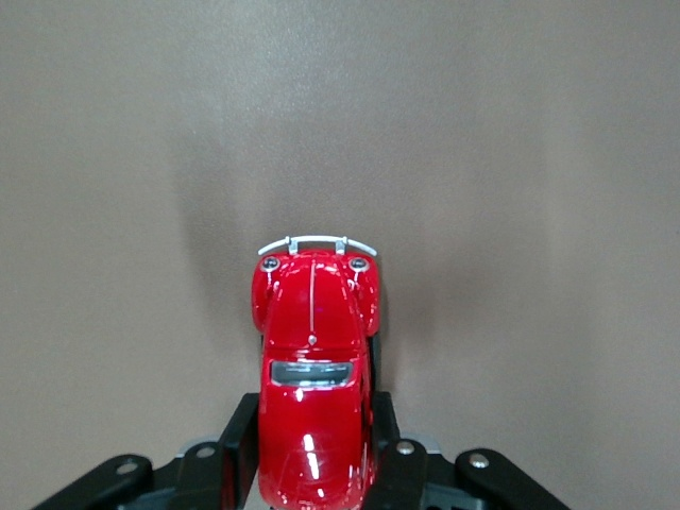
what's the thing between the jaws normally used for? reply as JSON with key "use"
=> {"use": "playing with or displaying as a model"}
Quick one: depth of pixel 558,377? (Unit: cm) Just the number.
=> 16.3
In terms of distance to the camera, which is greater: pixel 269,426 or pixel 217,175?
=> pixel 217,175
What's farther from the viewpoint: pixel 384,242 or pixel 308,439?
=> pixel 384,242
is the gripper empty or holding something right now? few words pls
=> holding something
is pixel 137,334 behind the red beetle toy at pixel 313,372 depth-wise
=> yes
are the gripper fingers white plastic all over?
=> no, they're mostly black
